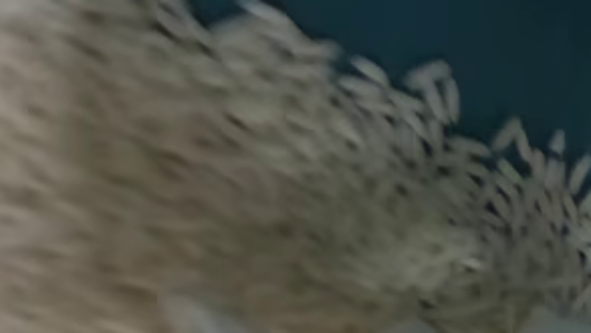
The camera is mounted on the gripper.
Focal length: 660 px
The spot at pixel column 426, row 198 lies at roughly 10.3 cm from the camera.
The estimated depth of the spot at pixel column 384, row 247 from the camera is 10.3 cm.
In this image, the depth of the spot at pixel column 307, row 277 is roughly 10.3 cm.
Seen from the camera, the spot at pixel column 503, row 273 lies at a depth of 10.7 cm.
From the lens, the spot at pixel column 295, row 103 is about 9.6 cm away.
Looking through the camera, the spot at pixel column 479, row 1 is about 9.6 cm away.
